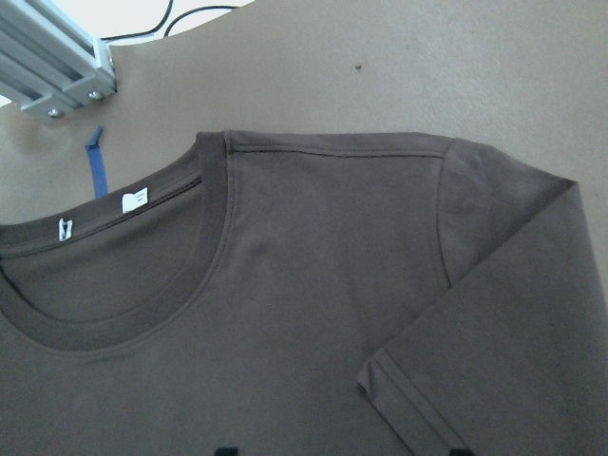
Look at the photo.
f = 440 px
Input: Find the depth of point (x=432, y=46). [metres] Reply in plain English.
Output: The distance between the lens and point (x=432, y=46) is 0.272 m.
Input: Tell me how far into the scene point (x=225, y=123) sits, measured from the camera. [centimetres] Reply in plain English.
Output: The camera is separated from point (x=225, y=123) by 31.2 cm.
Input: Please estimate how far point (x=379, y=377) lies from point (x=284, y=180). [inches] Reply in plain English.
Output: The segment joining point (x=379, y=377) and point (x=284, y=180) has a length of 5.3 in.
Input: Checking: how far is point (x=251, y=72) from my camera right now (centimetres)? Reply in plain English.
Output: The depth of point (x=251, y=72) is 31.1 cm.
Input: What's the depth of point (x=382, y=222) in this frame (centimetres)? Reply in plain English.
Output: Measured from the camera, point (x=382, y=222) is 26.6 cm away.
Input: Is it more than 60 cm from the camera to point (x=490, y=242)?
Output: No
